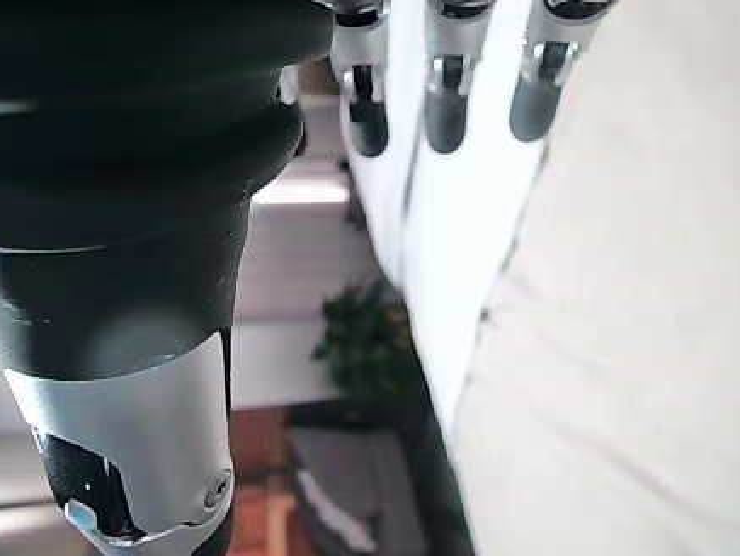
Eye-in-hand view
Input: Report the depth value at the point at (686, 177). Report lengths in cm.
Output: Somewhere near 39.0 cm.
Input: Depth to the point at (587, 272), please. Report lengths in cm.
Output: 50.4 cm, roughly.
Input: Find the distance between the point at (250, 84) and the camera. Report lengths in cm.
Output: I'd say 6.1 cm.
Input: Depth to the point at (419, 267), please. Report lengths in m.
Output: Depth: 0.970 m.
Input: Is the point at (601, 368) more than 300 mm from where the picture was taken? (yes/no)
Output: Yes.
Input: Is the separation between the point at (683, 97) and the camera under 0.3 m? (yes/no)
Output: No.
